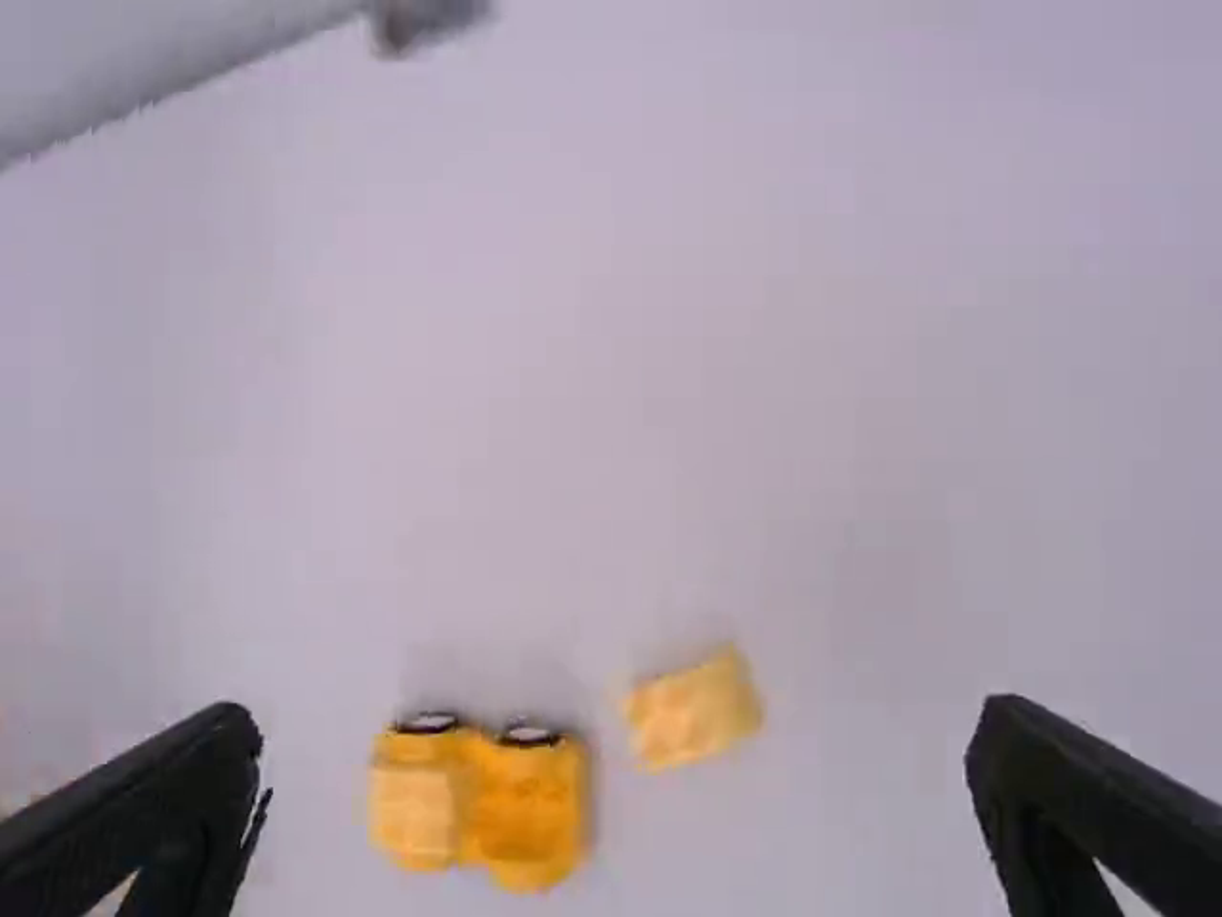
- Where is the car relative to the block at (692, 707) in the image, left or right?
- left
- If the fingers spread to 2 centimeters, is the block at (692, 707) narrow enough for them? Return a boolean.
- false
